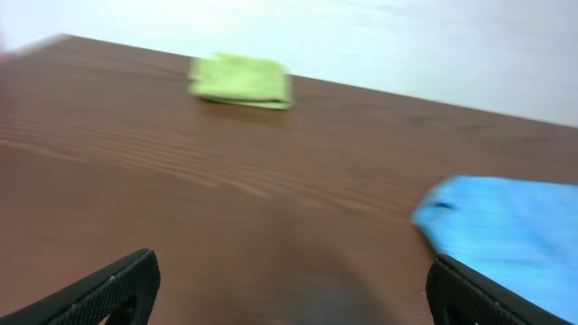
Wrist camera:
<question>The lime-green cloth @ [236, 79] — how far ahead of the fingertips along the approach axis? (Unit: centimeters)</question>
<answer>40.8</answer>
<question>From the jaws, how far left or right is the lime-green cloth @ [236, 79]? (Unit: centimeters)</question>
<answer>8.8 to the left</answer>
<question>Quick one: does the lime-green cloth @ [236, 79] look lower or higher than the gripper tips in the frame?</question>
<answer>higher</answer>
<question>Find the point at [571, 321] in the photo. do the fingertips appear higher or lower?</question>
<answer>higher</answer>
